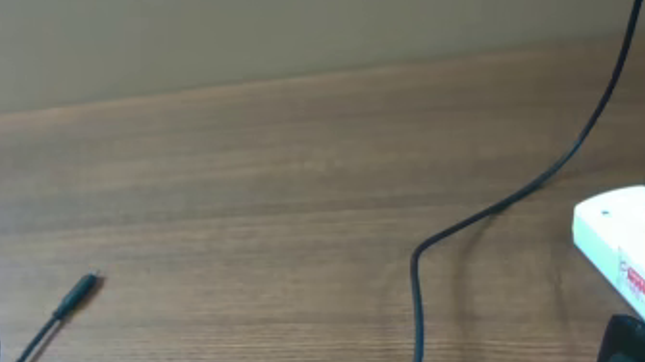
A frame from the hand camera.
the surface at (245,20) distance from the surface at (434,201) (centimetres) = 29
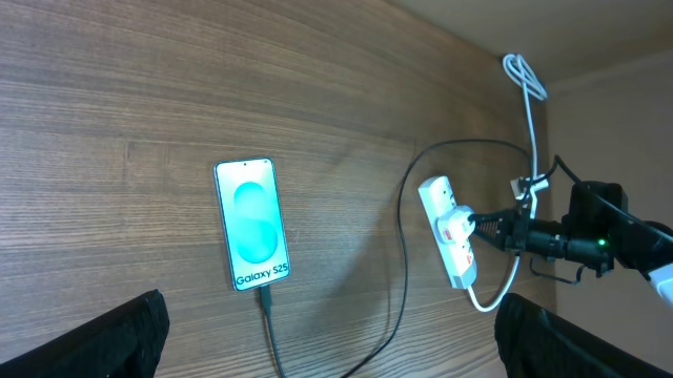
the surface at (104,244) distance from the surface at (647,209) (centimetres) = 97
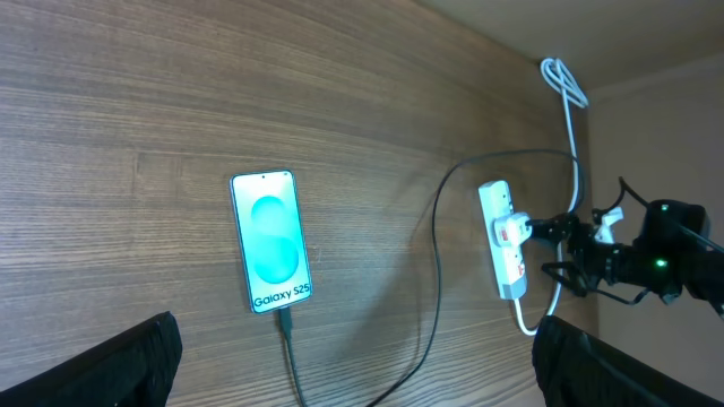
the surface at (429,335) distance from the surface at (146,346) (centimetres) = 49
